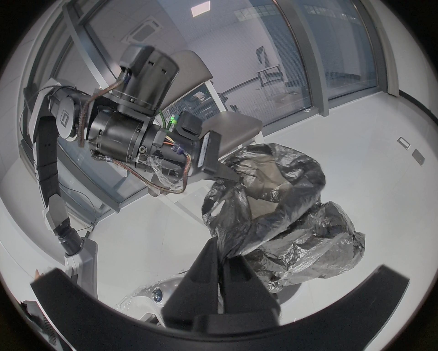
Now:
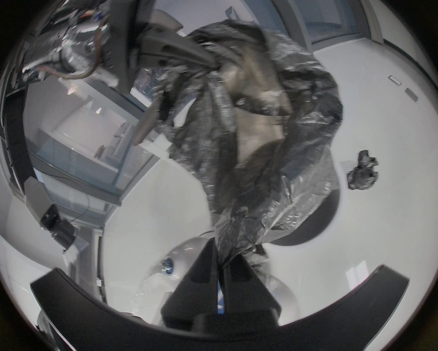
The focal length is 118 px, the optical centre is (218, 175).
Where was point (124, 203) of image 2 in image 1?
[122, 211]
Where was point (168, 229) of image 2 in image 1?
[160, 254]
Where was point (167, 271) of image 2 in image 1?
[155, 299]
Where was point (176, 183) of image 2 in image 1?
[177, 214]
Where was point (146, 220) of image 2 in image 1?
[140, 237]
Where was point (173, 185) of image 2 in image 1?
[174, 214]
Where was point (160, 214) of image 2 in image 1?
[154, 237]
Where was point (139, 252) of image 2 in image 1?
[125, 264]
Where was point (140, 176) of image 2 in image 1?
[145, 192]
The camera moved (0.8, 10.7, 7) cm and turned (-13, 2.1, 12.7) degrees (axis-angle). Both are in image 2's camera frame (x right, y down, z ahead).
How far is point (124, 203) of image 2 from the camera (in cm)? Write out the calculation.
Same point in image 1: (122, 211)
Lens distortion: too large to triangulate
Estimated depth ≈ 144.6 cm
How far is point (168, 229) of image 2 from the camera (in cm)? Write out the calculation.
Same point in image 1: (160, 254)
Lens distortion: too large to triangulate
Estimated depth ≈ 69.8 cm
